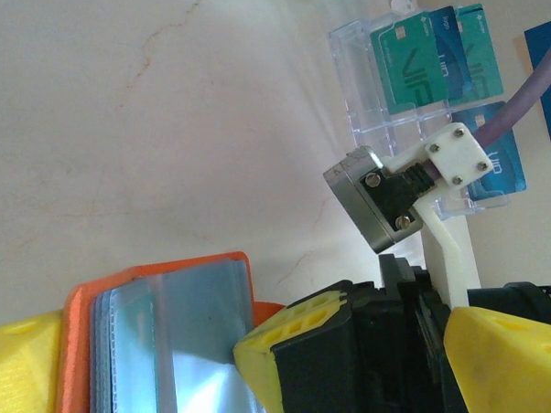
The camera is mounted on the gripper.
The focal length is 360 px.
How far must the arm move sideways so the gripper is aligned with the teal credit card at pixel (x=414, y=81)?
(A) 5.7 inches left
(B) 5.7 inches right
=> (B)
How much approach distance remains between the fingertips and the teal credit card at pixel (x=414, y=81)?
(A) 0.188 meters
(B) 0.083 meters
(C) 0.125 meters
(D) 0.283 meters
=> (D)
